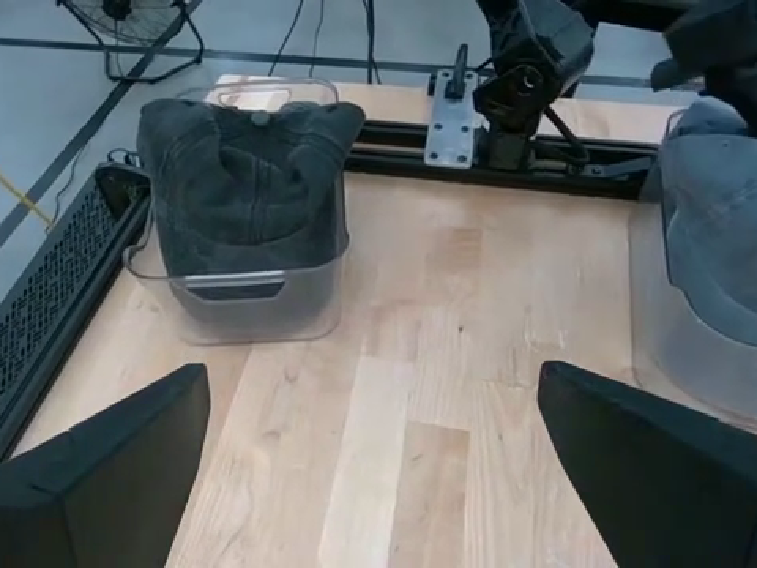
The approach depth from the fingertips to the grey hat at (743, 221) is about 247 mm.
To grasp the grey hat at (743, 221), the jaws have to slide right.
